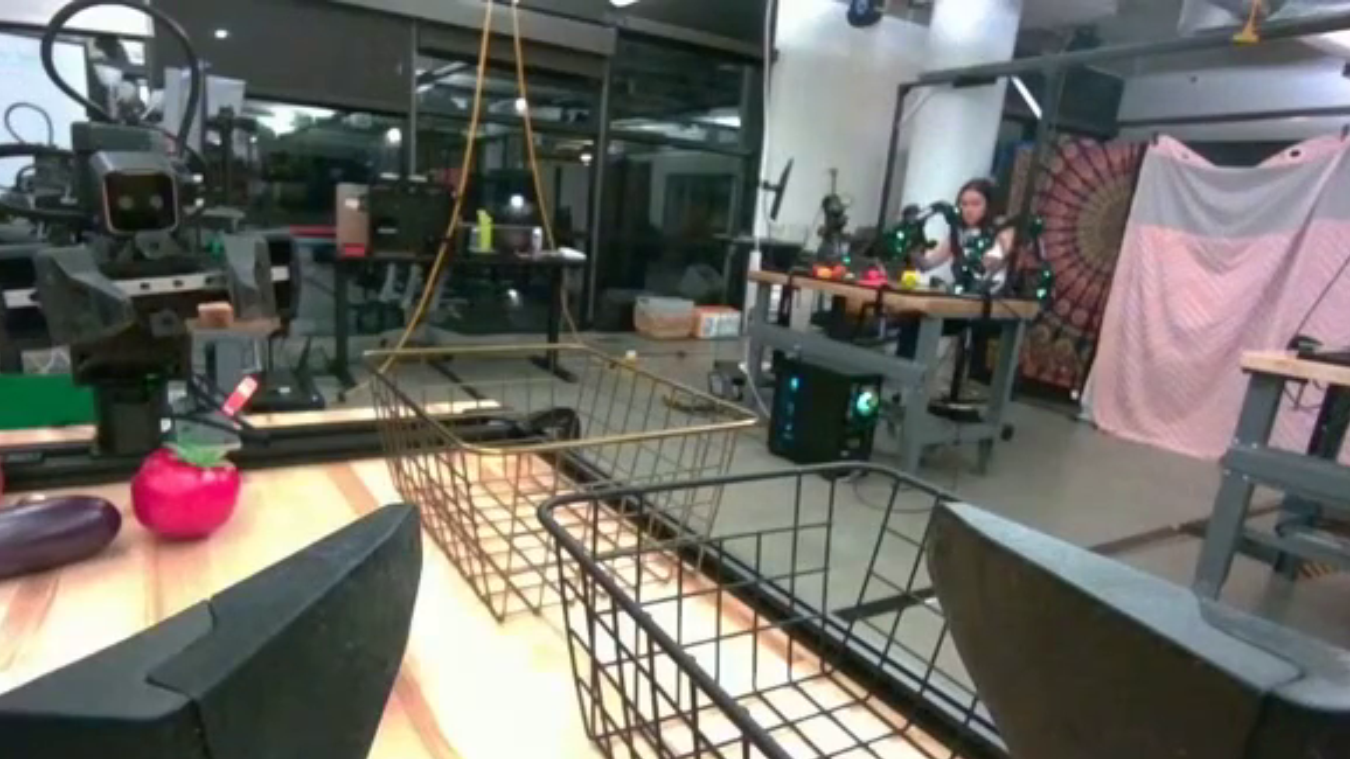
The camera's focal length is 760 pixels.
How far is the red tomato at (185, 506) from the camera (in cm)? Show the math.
Physical span: about 6.3 cm
Endpoints: (185, 449), (185, 538)
Span in pixels = 538 - 449 = 89 px
Distance from the camera = focal length * physical span / span in pixels = 760 * 6.3 / 89 = 53.8 cm
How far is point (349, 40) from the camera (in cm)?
383.7
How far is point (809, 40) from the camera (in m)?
4.641
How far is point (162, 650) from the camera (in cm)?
6.5
